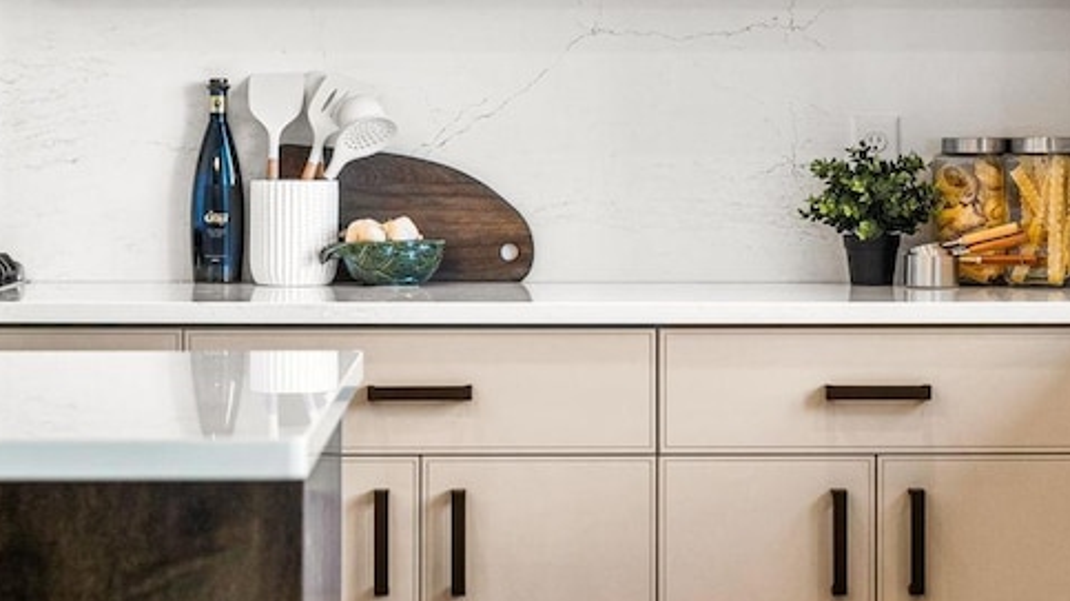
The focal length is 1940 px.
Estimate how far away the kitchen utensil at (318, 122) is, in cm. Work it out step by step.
Edges: (326, 76), (309, 181)
Actual size ≈ 18.5 cm
Size in the image = √((326 - 309)² + (181 - 76)²) = 106 px
Distance = focal length × actual size / size in the image = 1940 × 18.5 / 106 = 338.6 cm
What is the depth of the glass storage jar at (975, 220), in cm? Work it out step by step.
Edges: (970, 137), (970, 283)
Actual size ≈ 24.4 cm
Size in the image = 283 - 137 = 146 px
Distance = focal length × actual size / size in the image = 1940 × 24.4 / 146 = 324.2 cm
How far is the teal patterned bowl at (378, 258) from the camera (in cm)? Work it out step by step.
Edges: (327, 256), (444, 254)
Actual size ≈ 19.0 cm
Size in the image = √((444 - 327)² + (256 - 254)²) = 117 px
Distance = focal length × actual size / size in the image = 1940 × 19.0 / 117 = 315.0 cm
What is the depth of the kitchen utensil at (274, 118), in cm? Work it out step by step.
Edges: (274, 73), (274, 180)
Actual size ≈ 18.4 cm
Size in the image = 180 - 73 = 107 px
Distance = focal length × actual size / size in the image = 1940 × 18.4 / 107 = 333.6 cm
